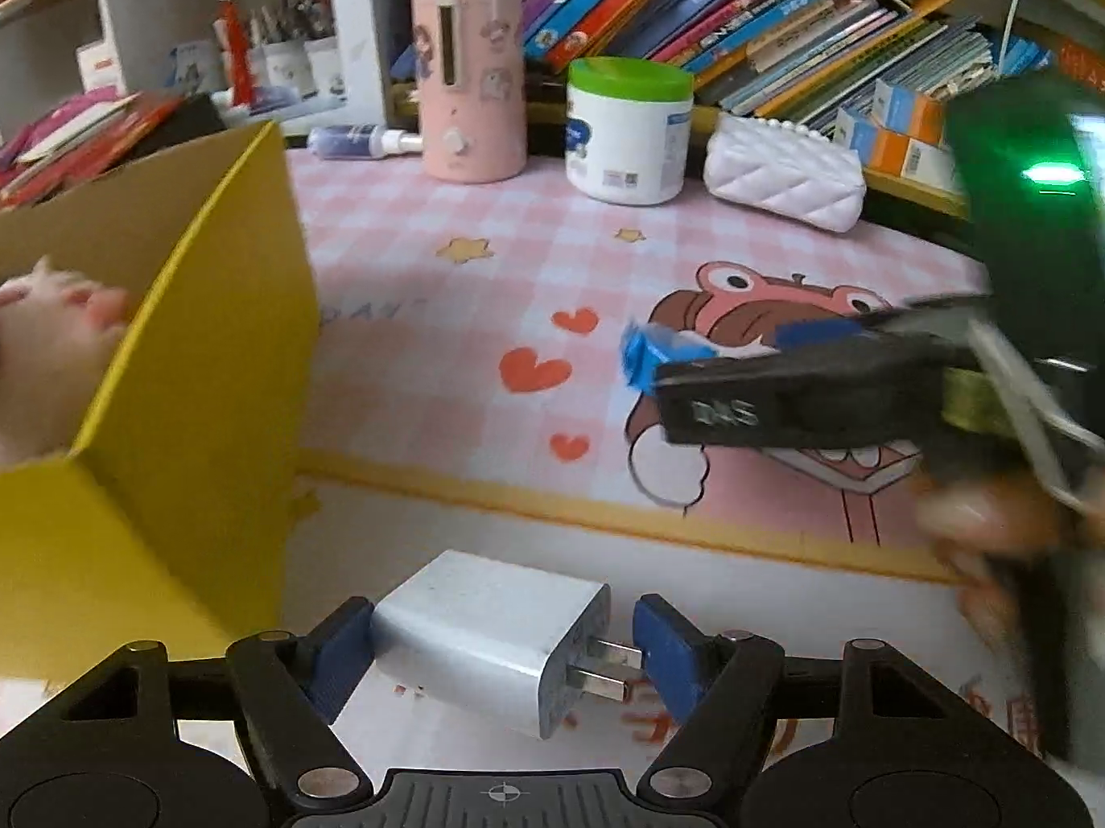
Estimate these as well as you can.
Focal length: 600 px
| further back: the pink plush toy at column 55, row 333 or the yellow box at column 149, row 533 | pink plush toy |
| measured depth of the green lid at column 605, row 75 (m) | 0.349 |
| the white plug charger at column 502, row 642 measured width (m) | 0.053 |
